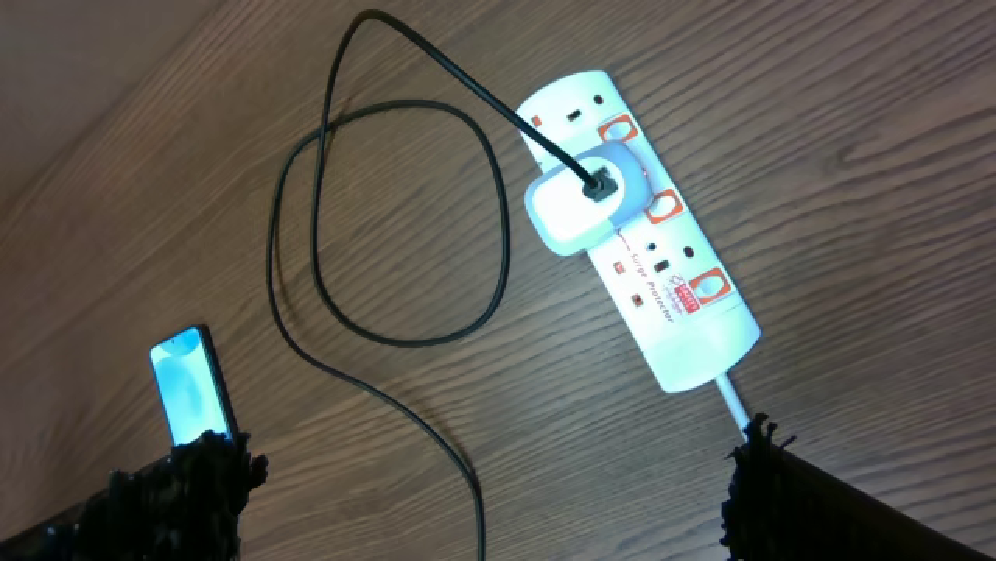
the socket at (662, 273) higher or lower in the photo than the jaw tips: higher
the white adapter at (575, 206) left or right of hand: right
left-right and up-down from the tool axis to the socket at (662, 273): right 10 centimetres; down 5 centimetres
